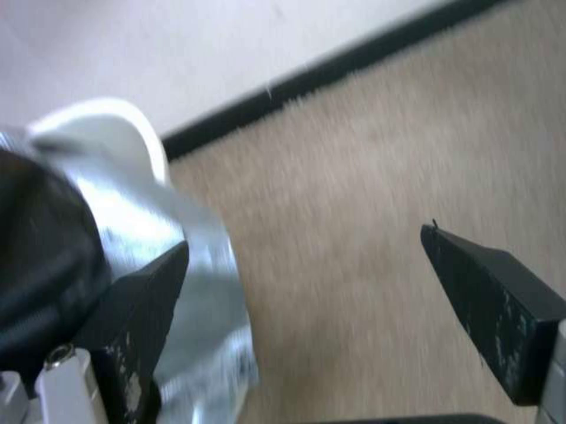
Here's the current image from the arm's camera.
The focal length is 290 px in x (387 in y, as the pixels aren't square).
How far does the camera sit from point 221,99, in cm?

61 cm

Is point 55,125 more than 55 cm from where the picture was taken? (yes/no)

no

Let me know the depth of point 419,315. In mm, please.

393 mm

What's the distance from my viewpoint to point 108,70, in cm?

50 cm

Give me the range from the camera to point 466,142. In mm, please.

475 mm

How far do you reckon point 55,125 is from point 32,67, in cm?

27 cm

